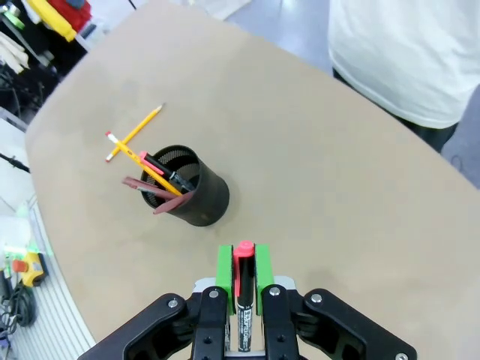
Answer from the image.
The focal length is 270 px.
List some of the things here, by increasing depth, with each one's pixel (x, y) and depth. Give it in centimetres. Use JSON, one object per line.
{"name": "yellow pencil", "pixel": [122, 147], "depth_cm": 30.2}
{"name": "black mesh pen holder", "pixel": [210, 199], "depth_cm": 33.9}
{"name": "yellow emergency stop box", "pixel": [35, 273], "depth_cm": 58.5}

